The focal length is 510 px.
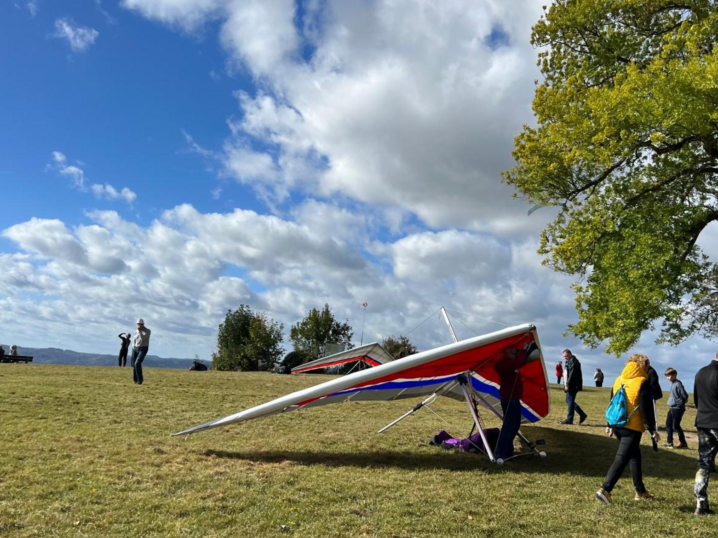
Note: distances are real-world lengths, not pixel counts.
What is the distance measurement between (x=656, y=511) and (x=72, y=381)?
604 inches

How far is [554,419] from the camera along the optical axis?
14667mm

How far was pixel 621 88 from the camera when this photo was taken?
1560 cm

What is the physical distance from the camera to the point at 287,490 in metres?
6.19

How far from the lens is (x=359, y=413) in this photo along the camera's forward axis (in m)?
13.6

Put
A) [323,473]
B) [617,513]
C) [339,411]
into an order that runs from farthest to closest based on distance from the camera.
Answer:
1. [339,411]
2. [323,473]
3. [617,513]

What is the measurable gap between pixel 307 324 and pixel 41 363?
177ft

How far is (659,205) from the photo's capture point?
54.8 feet

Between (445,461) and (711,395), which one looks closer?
(711,395)

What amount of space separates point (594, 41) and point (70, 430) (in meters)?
20.4

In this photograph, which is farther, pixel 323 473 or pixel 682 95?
pixel 682 95

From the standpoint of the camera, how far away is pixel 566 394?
549 inches

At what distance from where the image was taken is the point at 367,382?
311 inches

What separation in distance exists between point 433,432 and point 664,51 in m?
14.0

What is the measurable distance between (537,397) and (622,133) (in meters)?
10.2

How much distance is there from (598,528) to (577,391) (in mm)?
8992

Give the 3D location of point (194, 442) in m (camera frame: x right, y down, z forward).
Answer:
(-2.72, 2.89, 8.72)

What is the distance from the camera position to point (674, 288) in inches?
660

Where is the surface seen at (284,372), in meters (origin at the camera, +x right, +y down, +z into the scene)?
(-5.32, 7.54, 37.52)

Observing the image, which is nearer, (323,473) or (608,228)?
(323,473)

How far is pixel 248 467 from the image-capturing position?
7250 millimetres

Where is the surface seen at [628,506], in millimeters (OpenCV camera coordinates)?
(3262, 2880, 6021)

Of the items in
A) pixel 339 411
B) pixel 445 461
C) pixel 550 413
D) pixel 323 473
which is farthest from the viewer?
pixel 550 413
